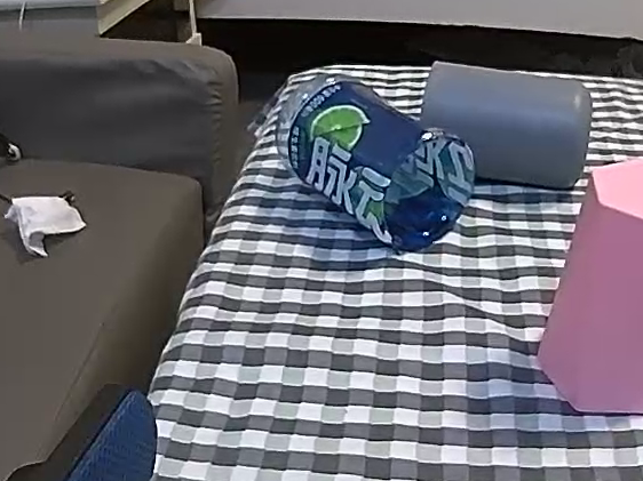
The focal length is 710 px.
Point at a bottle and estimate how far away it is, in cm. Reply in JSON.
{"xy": [399, 177], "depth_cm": 35.2}
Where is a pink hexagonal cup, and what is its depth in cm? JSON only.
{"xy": [621, 312], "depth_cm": 26.6}
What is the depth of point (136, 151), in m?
0.856
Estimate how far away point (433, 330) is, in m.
0.329
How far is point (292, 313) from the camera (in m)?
0.338
